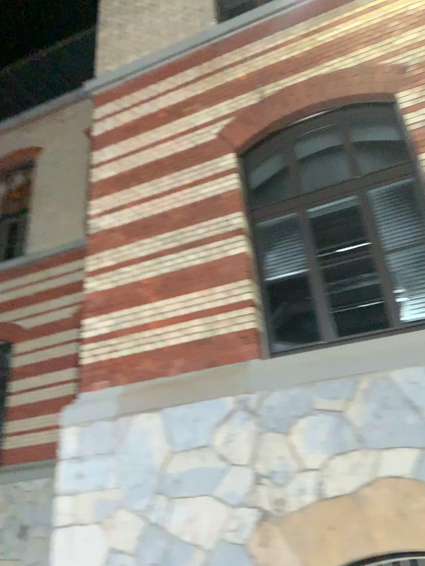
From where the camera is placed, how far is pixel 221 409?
393 centimetres

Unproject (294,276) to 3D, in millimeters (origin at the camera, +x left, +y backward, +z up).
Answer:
(-800, -4566, 7)

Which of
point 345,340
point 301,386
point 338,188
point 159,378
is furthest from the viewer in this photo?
point 338,188

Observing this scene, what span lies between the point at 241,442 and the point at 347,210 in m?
2.42

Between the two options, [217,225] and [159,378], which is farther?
[217,225]

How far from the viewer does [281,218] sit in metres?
4.87

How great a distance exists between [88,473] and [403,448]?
2.65 meters

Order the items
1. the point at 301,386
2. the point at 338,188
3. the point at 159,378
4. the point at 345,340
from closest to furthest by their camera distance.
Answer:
the point at 301,386 → the point at 345,340 → the point at 159,378 → the point at 338,188

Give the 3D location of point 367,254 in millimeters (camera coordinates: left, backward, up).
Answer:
(-1443, -4379, 212)

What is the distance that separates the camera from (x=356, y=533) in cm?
318

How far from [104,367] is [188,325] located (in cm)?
99

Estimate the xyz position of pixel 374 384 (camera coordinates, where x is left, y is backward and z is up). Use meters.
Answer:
(-1.21, -3.53, -0.80)

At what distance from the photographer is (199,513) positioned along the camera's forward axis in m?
3.67

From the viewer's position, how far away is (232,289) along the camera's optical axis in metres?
4.51

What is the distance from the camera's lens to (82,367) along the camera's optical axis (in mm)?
4891

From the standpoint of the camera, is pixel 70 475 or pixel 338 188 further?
pixel 338 188

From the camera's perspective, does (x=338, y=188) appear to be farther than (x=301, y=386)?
Yes

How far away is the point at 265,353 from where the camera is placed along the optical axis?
13.8 feet

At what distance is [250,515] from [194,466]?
1.90ft

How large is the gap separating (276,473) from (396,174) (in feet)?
9.69

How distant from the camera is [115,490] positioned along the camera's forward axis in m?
4.02

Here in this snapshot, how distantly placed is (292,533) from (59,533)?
208 centimetres

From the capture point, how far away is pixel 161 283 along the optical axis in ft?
16.0
